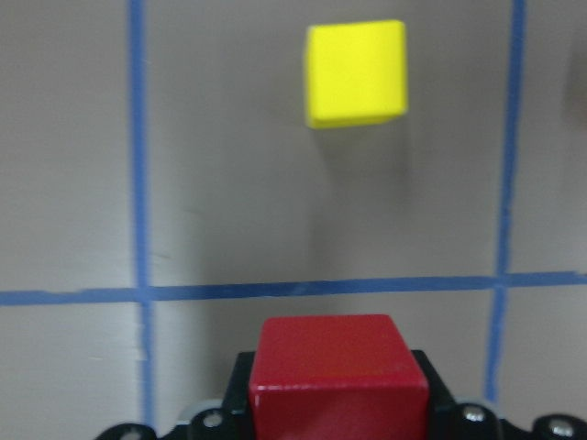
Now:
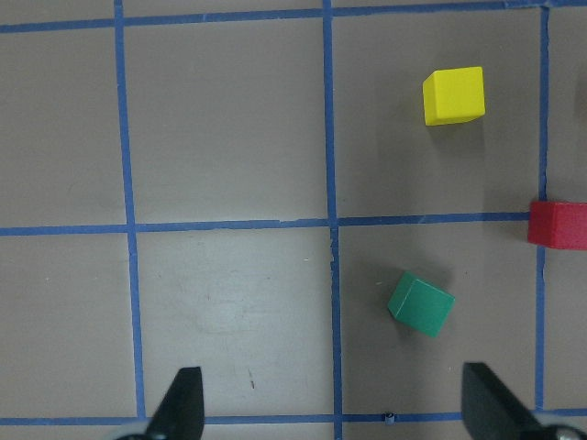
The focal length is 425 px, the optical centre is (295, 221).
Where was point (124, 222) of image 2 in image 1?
out of view
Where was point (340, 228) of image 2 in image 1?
[157, 305]
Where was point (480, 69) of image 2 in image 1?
[399, 26]
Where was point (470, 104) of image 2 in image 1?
[377, 94]
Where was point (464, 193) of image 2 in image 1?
[374, 247]
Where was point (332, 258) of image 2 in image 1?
[144, 357]
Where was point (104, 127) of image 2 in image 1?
out of view
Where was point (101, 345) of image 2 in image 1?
out of view
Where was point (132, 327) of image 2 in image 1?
out of view
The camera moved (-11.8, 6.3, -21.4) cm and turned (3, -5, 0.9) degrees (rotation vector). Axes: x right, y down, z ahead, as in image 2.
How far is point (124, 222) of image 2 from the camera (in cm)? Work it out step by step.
Match in image 1: out of view, so can't triangulate
Depth ≈ 50.6 cm
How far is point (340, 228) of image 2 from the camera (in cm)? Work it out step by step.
Match in image 1: (157, 305)
Lens distortion: small
Corrected for the turn = (157, 305) rotated by (-3, 5, -0.9) degrees = (197, 328)
Parallax in x = 197 - 340 = -143 px
Pixels from centre = 197 - 295 = -98 px
Depth = (focal length × move right - pixels from centre × move ahead) / parallax = (425 × (-11.8) - (-98) × (-21.4)) / (-143) = (-5015 - 2097.2) / (-143) = -7112.2 / (-143) = 49.7 cm
